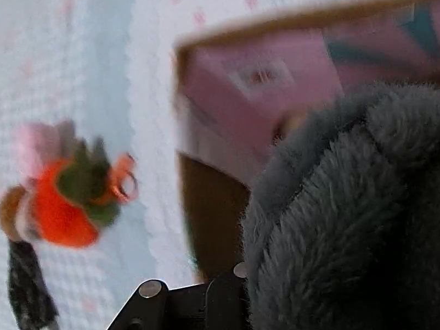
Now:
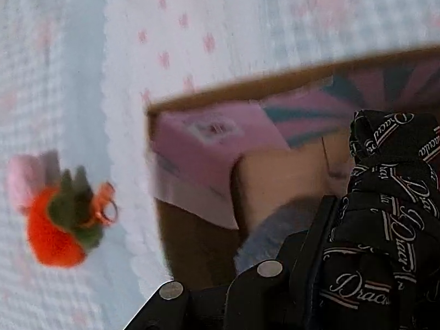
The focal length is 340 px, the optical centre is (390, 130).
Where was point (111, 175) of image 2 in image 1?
[131, 146]
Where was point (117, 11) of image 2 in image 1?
out of view
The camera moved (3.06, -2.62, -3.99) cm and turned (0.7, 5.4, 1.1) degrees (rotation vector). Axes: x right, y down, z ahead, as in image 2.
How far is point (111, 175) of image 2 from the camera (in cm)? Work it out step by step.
Match in image 1: (131, 146)
Lens distortion: too large to triangulate
Estimated depth ≈ 26.3 cm
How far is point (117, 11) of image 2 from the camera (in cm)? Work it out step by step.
Match in image 1: out of view, so can't triangulate
Estimated depth ≈ 29.5 cm
